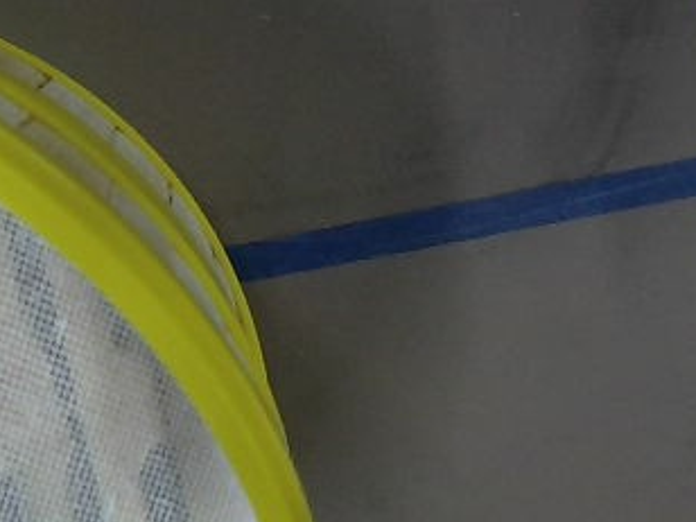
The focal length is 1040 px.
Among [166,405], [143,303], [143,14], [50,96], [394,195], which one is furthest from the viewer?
[394,195]

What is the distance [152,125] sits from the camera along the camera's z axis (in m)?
0.25

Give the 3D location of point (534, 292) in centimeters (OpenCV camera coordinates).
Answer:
(4.8, 0.8, 27.5)

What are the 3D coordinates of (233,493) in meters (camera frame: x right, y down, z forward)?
(-0.020, 0.040, 0.178)

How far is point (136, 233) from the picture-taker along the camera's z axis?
140 mm

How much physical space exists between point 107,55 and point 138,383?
0.10 meters

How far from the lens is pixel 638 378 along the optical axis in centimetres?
28.5

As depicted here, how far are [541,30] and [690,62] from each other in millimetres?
39

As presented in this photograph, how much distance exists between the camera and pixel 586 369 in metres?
0.28

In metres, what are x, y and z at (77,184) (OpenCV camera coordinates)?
(-0.036, -0.010, 0.136)

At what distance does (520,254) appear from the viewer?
0.891 ft

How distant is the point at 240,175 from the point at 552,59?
81mm

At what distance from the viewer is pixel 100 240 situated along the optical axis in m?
0.13

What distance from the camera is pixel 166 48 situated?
245 mm

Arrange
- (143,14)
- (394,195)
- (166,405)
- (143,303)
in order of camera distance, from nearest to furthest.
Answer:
(143,303) < (166,405) < (143,14) < (394,195)

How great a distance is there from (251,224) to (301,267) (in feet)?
0.06

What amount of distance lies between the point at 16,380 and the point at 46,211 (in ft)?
0.17

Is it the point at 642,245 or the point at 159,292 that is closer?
the point at 159,292

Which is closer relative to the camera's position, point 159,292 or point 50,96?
point 159,292

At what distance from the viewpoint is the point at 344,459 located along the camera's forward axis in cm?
27.6

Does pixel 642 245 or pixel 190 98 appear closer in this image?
pixel 190 98

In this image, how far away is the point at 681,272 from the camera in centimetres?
28.1
